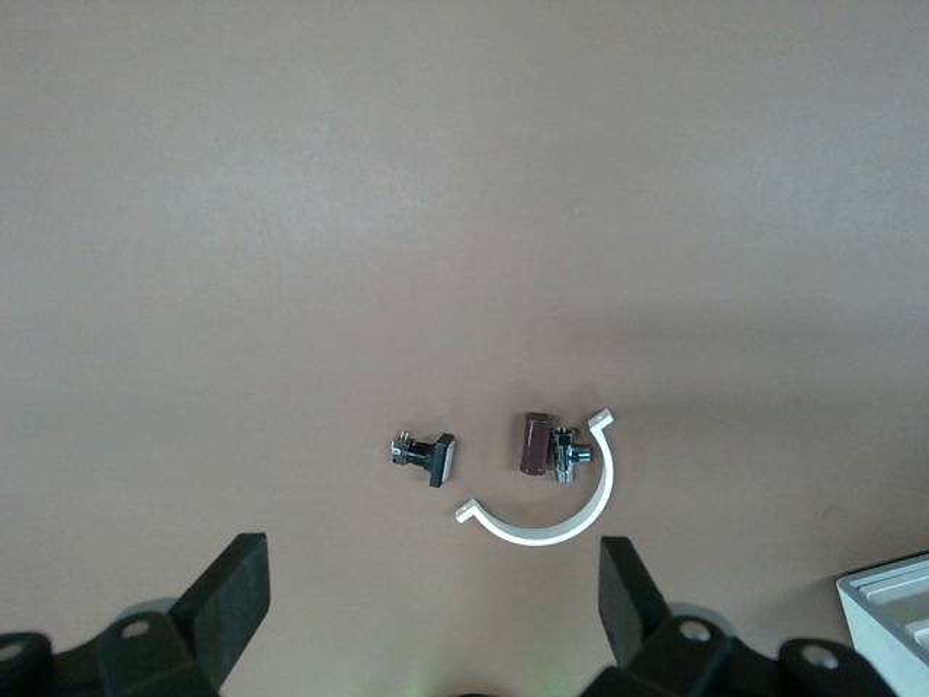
Prompt: Tell me the sideways offset of the small black connector relative to the end effector.
(A) right 33 mm
(B) left 33 mm
Response: B

Prompt: Tell me the sideways offset of the brown block relative to the end effector.
(A) left 75 mm
(B) right 75 mm
Response: B

